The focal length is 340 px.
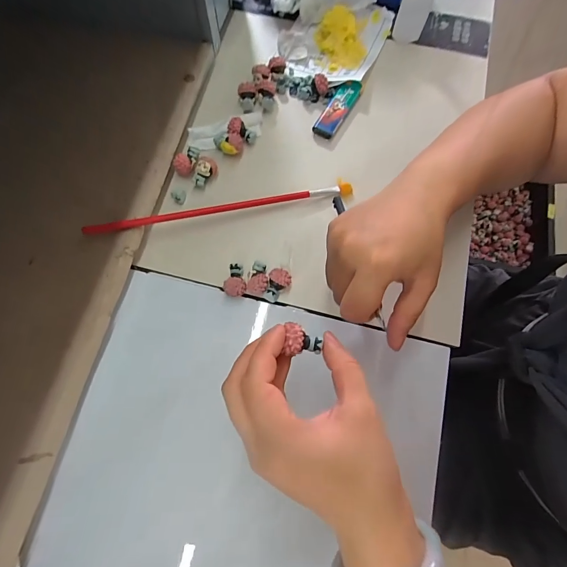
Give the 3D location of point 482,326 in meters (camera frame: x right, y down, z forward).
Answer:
(0.260, 0.056, 0.439)

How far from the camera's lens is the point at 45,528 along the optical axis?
243 millimetres

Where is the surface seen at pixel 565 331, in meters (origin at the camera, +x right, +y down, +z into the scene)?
(0.221, 0.038, 0.264)

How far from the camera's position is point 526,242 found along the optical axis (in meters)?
0.860

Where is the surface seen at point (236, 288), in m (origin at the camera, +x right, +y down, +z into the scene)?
(-0.040, 0.004, 0.288)

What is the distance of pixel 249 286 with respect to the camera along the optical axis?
0.942 feet

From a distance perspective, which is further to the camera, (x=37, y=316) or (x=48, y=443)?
(x=37, y=316)

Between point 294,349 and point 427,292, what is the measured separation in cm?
10.0

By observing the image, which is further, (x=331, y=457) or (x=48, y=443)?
(x=48, y=443)

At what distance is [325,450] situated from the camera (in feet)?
0.525

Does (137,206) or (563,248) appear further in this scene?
(563,248)

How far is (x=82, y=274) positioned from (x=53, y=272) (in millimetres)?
26

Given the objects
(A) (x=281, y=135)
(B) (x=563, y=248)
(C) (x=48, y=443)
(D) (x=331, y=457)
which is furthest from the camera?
(B) (x=563, y=248)

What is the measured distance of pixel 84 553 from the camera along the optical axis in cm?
24.2

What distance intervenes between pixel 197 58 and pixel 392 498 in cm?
44.6

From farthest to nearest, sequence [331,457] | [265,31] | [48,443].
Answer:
[265,31] → [48,443] → [331,457]

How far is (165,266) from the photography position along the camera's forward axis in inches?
12.19

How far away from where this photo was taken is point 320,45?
1.278 ft

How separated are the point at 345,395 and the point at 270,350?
47mm

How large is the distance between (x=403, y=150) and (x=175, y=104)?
245mm

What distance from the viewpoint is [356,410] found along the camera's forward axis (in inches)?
6.93

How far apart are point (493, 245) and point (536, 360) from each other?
0.676 m

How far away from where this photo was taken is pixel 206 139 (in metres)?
0.350
